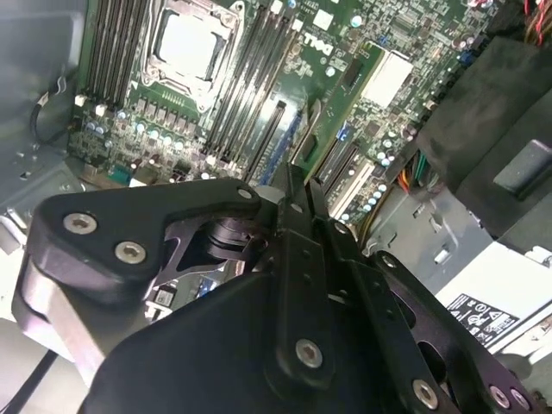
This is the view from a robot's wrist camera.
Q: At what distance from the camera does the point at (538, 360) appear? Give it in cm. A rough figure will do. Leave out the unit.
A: 51
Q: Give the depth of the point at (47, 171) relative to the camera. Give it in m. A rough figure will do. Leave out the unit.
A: 0.30
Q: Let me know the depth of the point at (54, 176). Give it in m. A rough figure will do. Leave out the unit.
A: 0.30
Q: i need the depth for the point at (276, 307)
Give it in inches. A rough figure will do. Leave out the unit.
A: 3
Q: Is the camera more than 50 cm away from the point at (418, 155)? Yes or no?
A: No
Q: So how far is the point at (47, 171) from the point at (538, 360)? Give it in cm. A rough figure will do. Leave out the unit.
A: 68
